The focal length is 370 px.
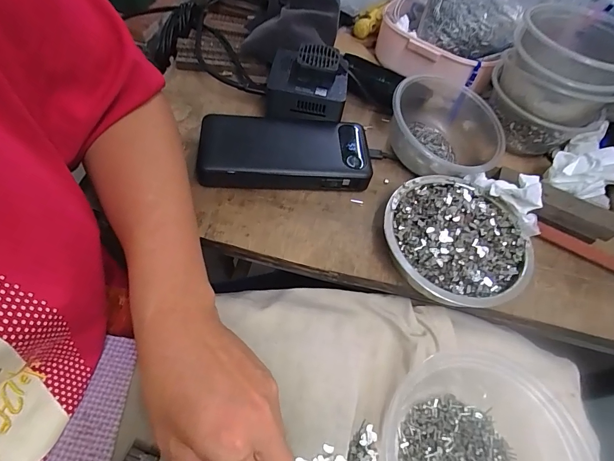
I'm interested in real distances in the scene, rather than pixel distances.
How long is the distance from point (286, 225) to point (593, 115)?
314 millimetres

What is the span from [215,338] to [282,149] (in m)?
0.18

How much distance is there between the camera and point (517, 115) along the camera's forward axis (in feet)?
1.22

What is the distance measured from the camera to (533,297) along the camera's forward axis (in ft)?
1.03

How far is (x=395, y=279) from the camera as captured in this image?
1.008 ft

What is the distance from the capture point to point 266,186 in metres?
0.34

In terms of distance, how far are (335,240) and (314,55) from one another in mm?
194

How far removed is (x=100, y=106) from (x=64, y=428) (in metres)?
0.21

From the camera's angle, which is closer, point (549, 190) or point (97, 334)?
point (97, 334)

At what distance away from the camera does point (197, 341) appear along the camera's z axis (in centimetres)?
21.4

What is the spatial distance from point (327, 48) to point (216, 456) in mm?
358

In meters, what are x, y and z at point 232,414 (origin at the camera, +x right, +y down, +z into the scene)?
(-0.039, 0.096, 0.193)

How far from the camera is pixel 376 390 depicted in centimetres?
29.0

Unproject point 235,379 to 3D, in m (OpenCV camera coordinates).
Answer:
(-0.040, 0.084, 0.210)

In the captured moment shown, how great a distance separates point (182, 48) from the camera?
42.3 centimetres

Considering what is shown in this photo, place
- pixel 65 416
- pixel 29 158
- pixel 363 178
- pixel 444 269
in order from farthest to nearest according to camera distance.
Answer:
pixel 363 178, pixel 444 269, pixel 65 416, pixel 29 158

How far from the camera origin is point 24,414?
225 mm

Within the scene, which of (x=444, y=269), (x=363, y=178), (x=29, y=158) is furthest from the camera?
(x=363, y=178)

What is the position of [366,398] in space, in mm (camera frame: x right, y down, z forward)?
(46, 129, 286)

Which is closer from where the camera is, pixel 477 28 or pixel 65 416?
pixel 65 416

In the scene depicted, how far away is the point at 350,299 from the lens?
13.15 inches

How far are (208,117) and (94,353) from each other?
0.22m

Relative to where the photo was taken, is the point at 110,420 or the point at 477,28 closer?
the point at 110,420
